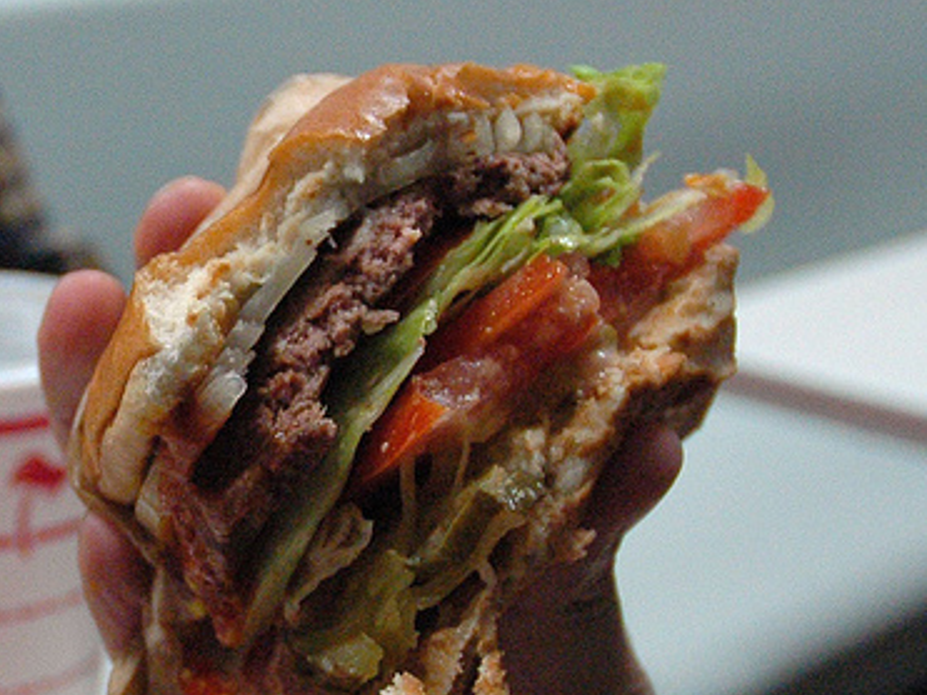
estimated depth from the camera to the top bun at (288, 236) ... 0.29 m.
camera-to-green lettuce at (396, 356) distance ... 0.30 m.
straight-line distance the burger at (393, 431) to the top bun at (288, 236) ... 0.03 m.
